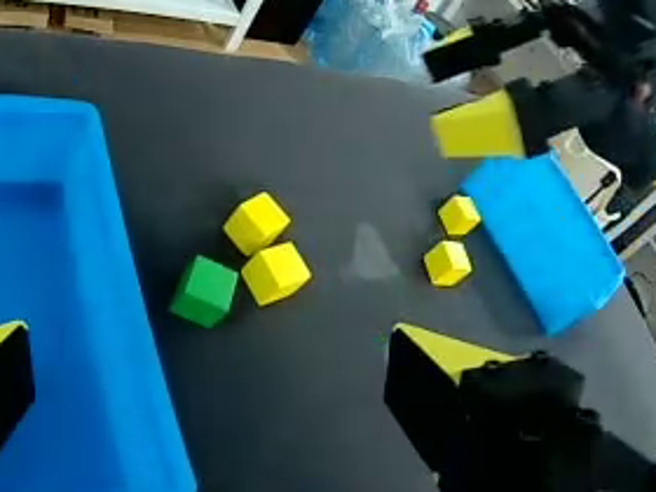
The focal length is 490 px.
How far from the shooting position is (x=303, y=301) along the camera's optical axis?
36.7 cm

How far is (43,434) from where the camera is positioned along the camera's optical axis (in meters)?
0.214

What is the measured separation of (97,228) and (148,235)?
0.074m

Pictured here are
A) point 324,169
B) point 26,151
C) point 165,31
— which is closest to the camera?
point 26,151

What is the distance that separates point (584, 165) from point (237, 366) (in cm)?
176.7

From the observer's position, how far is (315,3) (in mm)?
1861

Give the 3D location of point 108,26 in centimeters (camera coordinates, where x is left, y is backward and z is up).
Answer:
(71.0, -139.6, 71.9)

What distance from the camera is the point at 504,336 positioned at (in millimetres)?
491

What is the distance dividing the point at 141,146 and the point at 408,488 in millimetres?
330

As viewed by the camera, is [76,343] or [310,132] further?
[310,132]

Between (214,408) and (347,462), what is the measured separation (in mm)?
101

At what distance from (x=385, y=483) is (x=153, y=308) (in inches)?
7.97

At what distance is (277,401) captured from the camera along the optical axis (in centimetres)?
31.0

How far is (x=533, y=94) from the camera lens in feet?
0.611

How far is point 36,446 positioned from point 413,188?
0.439 meters

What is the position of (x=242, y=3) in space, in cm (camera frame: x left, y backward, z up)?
(29.8, -168.0, 91.0)

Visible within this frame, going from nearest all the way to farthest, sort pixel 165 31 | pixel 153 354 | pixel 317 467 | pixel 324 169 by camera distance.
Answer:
pixel 153 354 → pixel 317 467 → pixel 324 169 → pixel 165 31

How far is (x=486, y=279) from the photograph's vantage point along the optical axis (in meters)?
0.525

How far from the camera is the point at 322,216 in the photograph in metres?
0.427

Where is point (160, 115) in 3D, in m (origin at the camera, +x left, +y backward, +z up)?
(0.138, -0.382, 0.107)

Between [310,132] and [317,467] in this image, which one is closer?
[317,467]

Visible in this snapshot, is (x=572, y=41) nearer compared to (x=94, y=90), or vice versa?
(x=572, y=41)

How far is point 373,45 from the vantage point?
1813 mm
